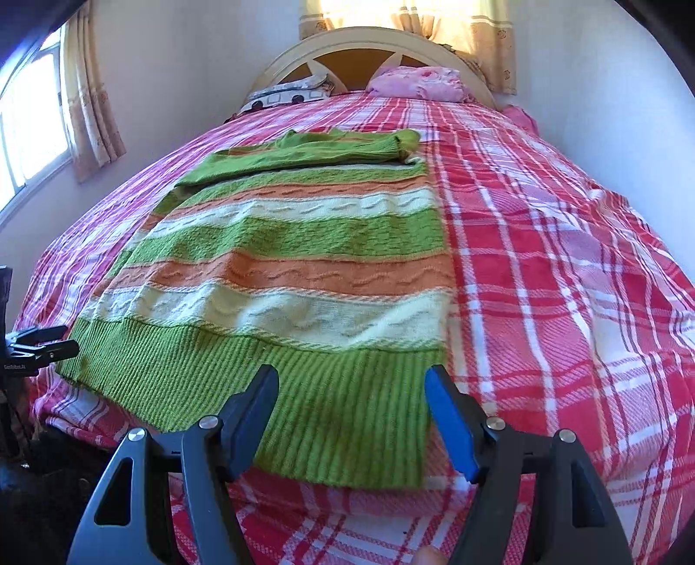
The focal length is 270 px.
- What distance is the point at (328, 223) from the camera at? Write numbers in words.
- twenty-two centimetres
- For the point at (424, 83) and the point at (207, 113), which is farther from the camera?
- the point at (207, 113)
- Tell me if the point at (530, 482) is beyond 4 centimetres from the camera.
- yes
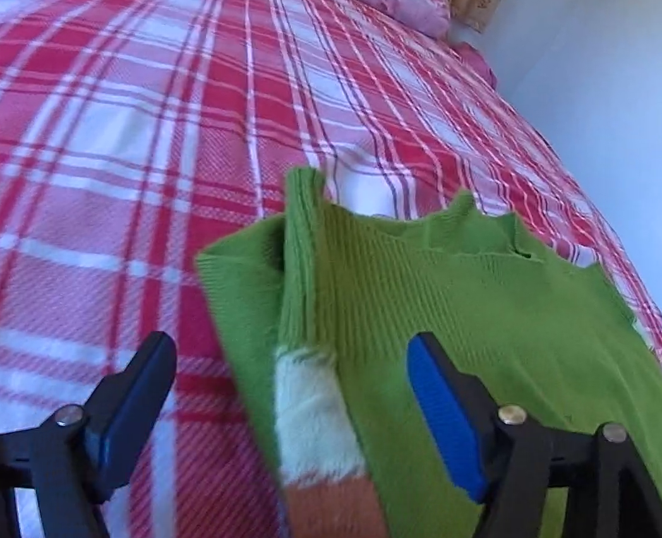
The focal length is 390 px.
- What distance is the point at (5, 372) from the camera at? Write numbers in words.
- nine centimetres
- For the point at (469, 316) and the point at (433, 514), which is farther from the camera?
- the point at (469, 316)
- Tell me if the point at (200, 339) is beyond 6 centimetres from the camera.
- yes
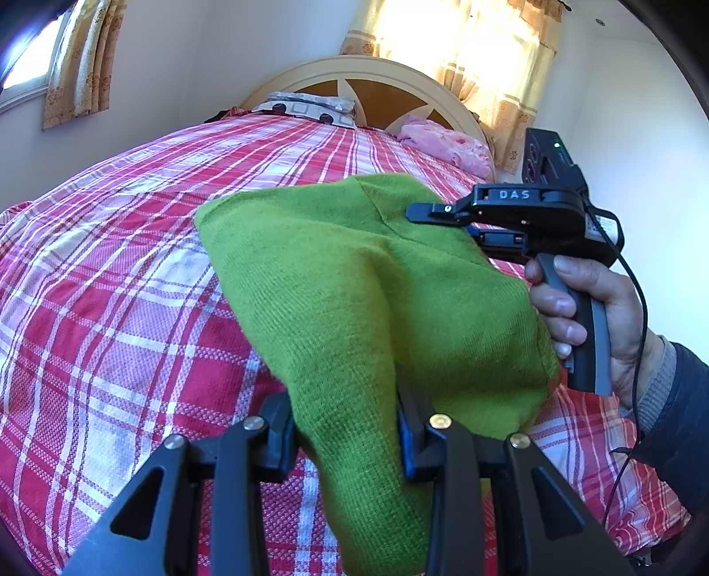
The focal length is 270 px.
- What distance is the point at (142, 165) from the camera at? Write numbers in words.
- thirty-four centimetres
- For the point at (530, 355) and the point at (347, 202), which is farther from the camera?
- the point at (347, 202)
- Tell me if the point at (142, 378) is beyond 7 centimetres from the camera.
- yes
